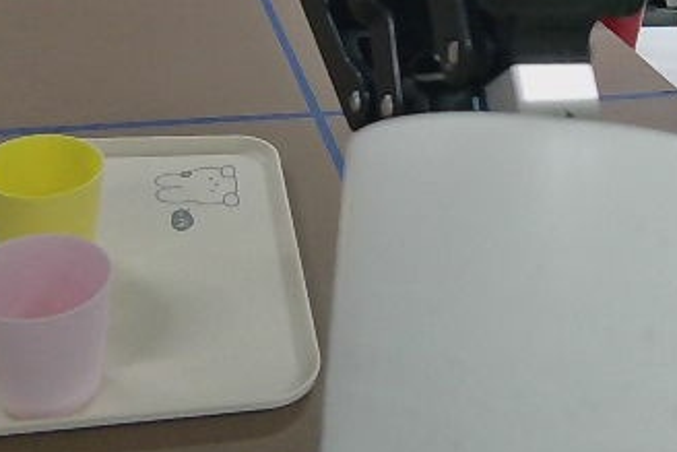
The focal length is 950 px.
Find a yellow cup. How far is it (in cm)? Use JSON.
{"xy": [40, 182], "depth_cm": 64.6}
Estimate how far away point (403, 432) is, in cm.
12.2
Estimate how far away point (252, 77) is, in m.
0.94
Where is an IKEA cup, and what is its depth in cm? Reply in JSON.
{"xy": [36, 292], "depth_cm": 55.8}
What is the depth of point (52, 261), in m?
0.56
